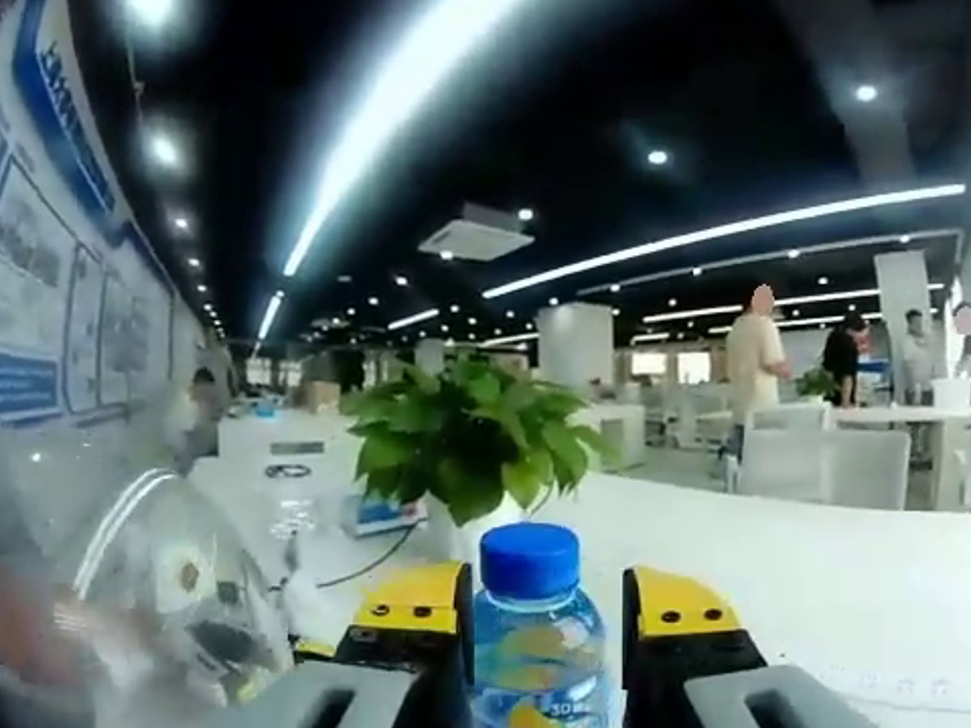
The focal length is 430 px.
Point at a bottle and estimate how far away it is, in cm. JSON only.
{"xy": [538, 627], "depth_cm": 14.1}
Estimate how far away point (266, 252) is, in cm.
386.1
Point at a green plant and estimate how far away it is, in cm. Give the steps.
Location: (471, 434)
Edges: (468, 359), (490, 509)
Apparent size = sqrt((490 - 468)**2 + (509 - 359)**2) = 152 px
Actual size ~ 20.2 cm
Depth = focal length * actual size / apparent size = 430 * 20.2 / 152 = 57.1 cm
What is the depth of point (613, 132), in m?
2.649
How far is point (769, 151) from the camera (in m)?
2.577
